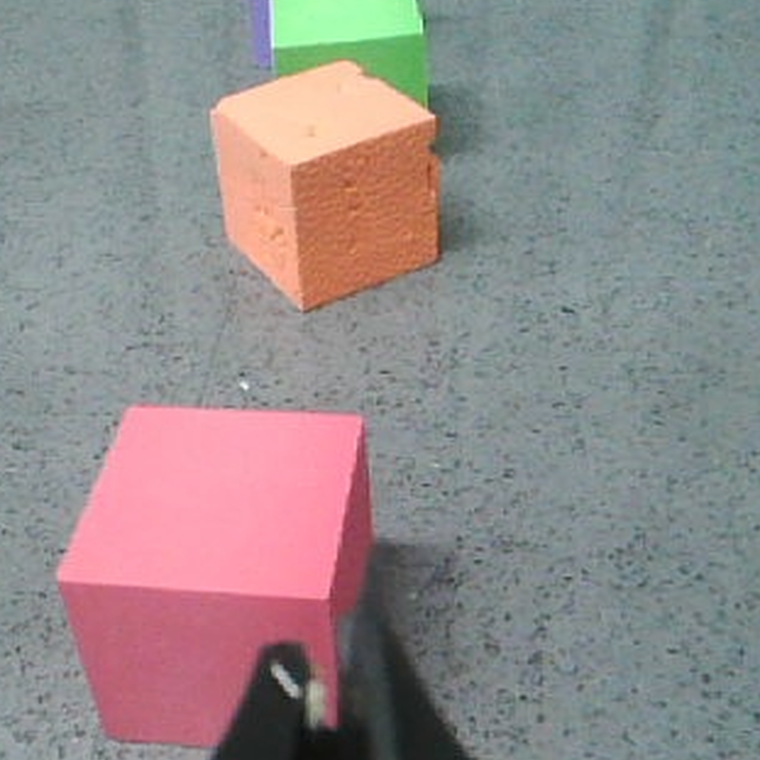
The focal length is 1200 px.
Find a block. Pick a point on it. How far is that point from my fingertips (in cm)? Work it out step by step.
Where the fingertips would meet: at (340, 732), depth ≈ 11.7 cm
Block: at (223, 538), depth ≈ 27.2 cm
Forward = object depth - fingertip depth = 27.2 - 11.7 = 15.5 cm
Right of the fingertips ≈ -2.2 cm
Down from the fingertips ≈ -0.1 cm
Total distance = sqrt(forward^2 + right^2 + down^2) = sqrt(15.5^2 + (-2.2)^2 + (-0.1)^2) = 15.7 cm
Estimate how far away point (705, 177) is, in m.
0.492
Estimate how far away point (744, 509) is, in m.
0.348
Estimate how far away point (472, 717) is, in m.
0.301
